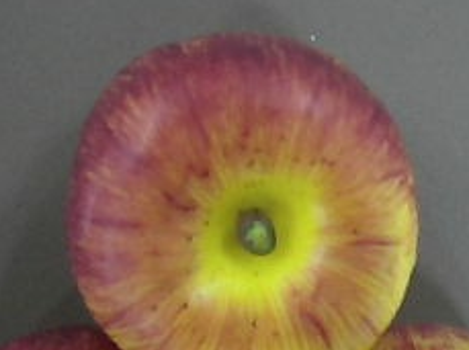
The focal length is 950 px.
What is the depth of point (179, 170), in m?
0.17
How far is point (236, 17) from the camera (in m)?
0.22
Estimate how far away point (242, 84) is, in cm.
16.8
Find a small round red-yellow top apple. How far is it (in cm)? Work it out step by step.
Pixel: (242, 209)
Edge pixels: (68, 217), (416, 217)
Size in pixels = 416 − 68 = 348 px
Actual size ≈ 6.4 cm
Distance = focal length × actual size / size in pixels = 950 × 6.4 / 348 = 17.5 cm
